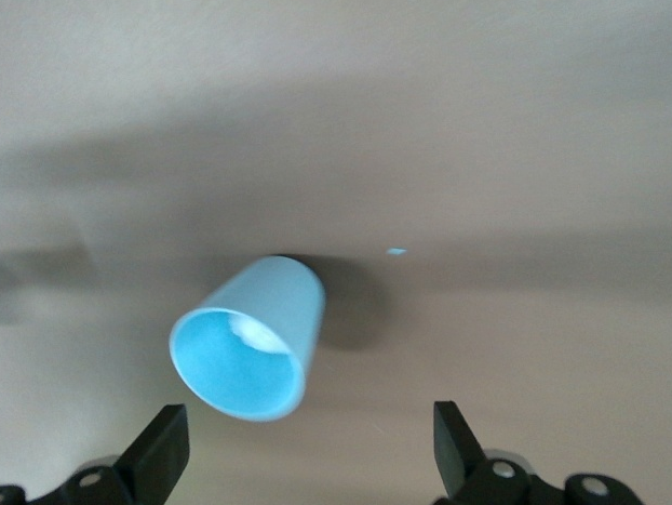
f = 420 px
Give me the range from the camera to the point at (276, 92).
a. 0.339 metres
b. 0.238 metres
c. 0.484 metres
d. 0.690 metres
b.
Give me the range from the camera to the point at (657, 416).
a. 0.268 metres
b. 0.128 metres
a.
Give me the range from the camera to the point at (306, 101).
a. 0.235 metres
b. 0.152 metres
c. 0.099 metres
a.
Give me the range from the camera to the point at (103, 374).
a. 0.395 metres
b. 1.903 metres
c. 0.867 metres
a.
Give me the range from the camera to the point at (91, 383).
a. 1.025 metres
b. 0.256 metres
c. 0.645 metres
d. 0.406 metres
d.
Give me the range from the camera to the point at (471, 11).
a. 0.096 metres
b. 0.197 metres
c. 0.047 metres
b.
